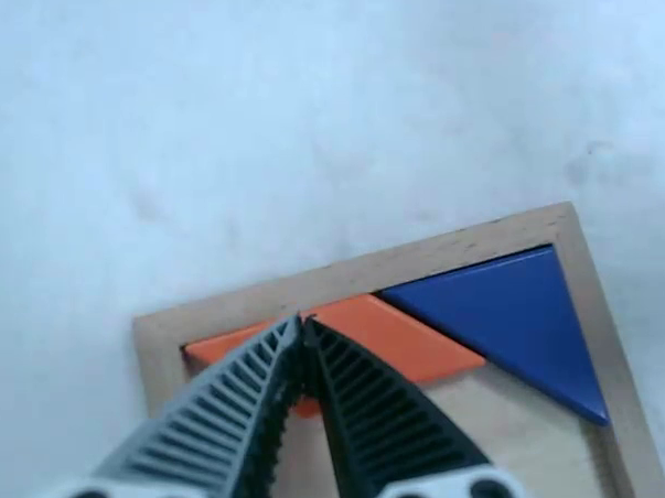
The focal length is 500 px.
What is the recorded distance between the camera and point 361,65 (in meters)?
0.144

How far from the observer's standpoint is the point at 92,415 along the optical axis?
125 millimetres

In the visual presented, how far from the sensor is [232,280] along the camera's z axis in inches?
5.22

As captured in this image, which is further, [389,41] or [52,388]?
[389,41]

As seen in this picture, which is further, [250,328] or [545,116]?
[545,116]

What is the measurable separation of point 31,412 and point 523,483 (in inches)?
4.94

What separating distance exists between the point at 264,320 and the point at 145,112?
6.6cm

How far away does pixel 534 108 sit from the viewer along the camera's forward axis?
0.480 feet

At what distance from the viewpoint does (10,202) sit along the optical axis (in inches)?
5.13

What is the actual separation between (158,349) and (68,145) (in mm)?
60

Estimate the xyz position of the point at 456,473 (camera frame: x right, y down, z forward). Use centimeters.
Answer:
(1.9, 3.5, 7.9)

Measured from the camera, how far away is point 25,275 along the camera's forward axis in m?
0.128

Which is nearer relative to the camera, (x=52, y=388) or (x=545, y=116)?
(x=52, y=388)

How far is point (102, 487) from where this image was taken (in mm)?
74

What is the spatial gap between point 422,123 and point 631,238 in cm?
6.8

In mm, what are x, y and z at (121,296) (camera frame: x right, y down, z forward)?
(-55, 12, 130)

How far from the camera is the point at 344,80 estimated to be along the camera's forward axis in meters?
0.143

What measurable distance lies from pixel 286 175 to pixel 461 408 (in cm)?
7.8

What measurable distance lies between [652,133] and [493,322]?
0.258ft

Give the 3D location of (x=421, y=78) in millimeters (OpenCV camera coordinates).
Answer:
(26, -50, 145)

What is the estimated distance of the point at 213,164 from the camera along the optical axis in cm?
13.6
